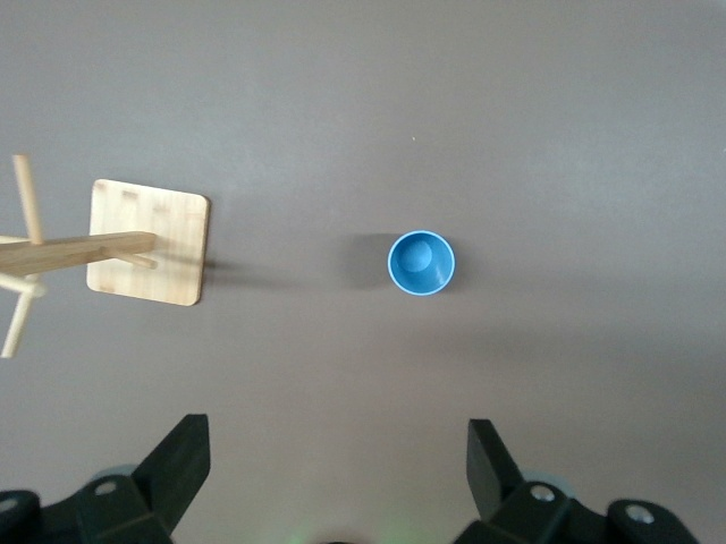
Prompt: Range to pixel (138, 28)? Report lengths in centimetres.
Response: 58.8 cm.

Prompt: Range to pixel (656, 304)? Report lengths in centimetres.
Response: 63.8 cm.

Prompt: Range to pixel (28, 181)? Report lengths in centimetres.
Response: 39.6 cm.

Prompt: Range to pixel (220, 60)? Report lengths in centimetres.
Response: 59.3 cm.

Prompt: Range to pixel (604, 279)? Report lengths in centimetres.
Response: 63.4 cm.

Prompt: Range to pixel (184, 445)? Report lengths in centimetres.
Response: 13.0 cm.

